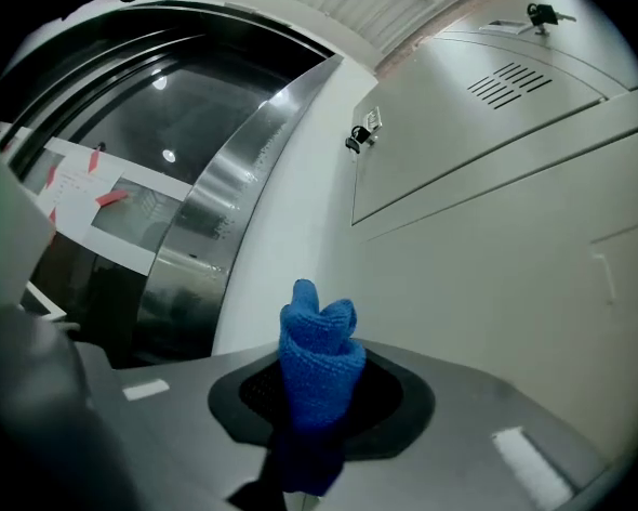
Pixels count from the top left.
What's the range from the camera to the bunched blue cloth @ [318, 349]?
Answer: 0.063 meters
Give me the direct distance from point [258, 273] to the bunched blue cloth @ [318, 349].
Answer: 0.141 meters
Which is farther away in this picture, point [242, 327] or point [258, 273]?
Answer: point [258, 273]
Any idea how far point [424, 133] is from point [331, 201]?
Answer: 0.167 meters
